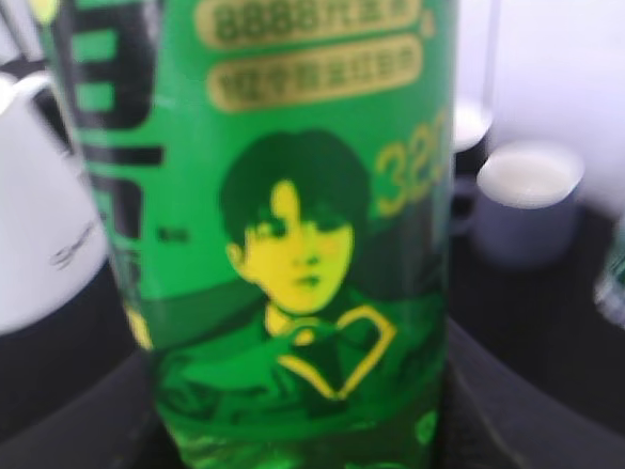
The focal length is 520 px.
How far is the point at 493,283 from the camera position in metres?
0.404

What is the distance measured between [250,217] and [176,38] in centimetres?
2.1

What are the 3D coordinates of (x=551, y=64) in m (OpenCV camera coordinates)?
(0.235, -0.167, 0.514)

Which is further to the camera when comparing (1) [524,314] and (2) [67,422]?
(1) [524,314]

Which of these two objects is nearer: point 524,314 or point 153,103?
point 153,103

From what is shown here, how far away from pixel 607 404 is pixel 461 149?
0.233m

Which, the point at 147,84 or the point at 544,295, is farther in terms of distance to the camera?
the point at 544,295

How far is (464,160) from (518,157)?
5.2 centimetres

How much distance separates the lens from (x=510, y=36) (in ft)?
1.750

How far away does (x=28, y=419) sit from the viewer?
40.6 cm

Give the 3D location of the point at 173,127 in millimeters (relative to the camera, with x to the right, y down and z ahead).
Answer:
(-15, -12, 57)

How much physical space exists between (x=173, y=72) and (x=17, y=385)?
46.0cm

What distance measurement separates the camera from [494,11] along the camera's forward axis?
1.734 ft

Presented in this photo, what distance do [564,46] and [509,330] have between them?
0.961ft

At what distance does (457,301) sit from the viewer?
39.9 centimetres

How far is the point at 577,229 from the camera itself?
1.394 feet

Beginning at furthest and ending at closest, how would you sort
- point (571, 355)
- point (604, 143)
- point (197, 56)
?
point (604, 143)
point (571, 355)
point (197, 56)

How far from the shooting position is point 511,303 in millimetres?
387

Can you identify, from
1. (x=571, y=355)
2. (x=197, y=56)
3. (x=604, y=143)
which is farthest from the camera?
(x=604, y=143)

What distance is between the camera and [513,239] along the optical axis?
0.411 meters

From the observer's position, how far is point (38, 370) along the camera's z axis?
1.435 feet

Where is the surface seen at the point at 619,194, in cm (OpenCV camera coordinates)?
(25.7, -3.3, 44.1)

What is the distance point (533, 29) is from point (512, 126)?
0.329 feet
